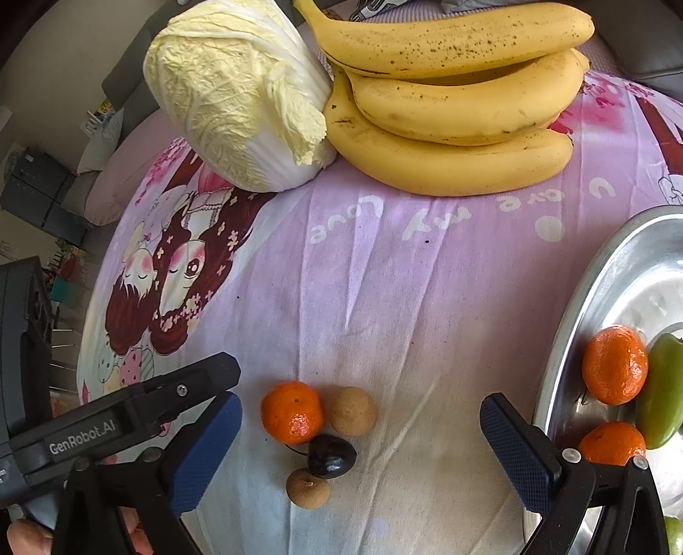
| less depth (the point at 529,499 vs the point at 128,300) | point at 529,499 |
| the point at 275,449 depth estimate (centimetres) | 15.9 |
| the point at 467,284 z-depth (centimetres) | 14.7 |
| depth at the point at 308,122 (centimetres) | 13.5 |
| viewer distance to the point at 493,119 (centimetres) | 12.3 |
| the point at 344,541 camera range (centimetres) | 11.6 |
